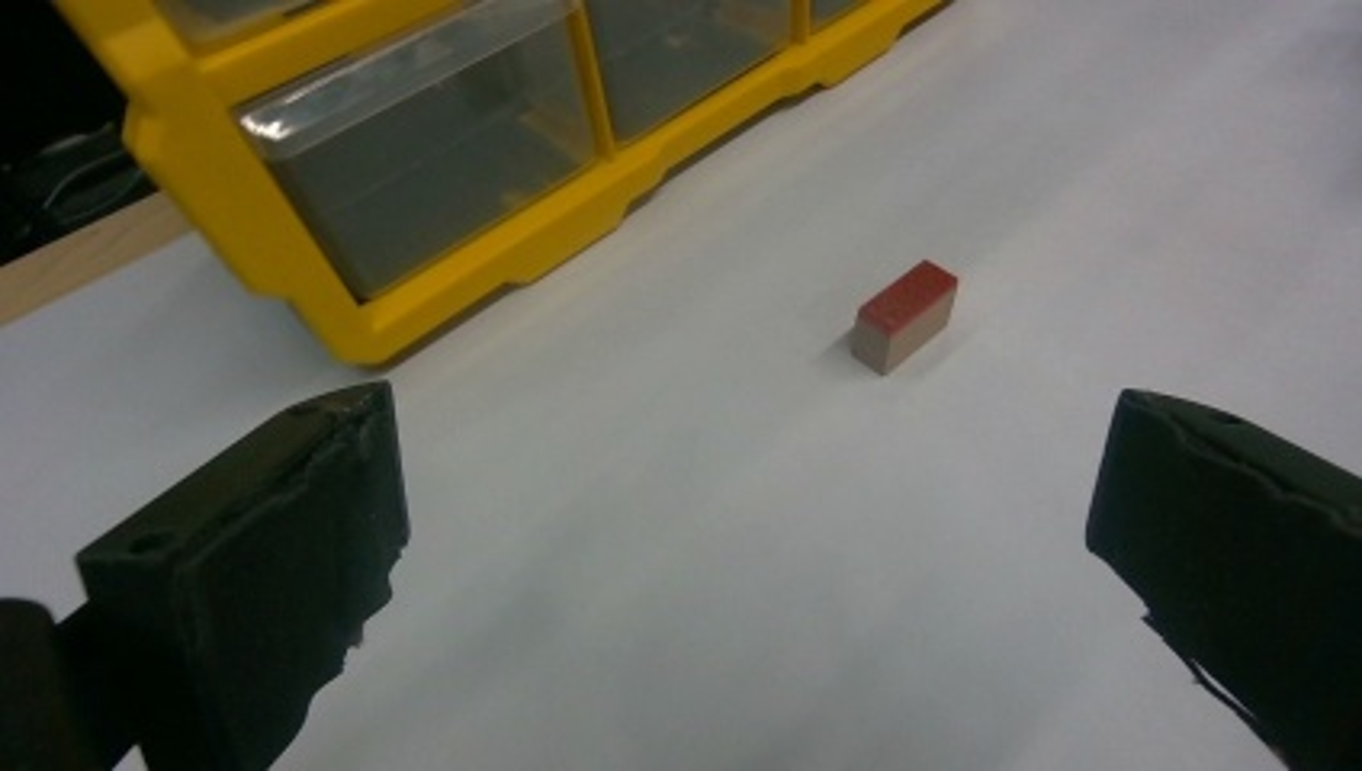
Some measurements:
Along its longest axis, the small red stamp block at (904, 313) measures 4.2 cm.
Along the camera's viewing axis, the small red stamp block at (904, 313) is 22.8 cm out.
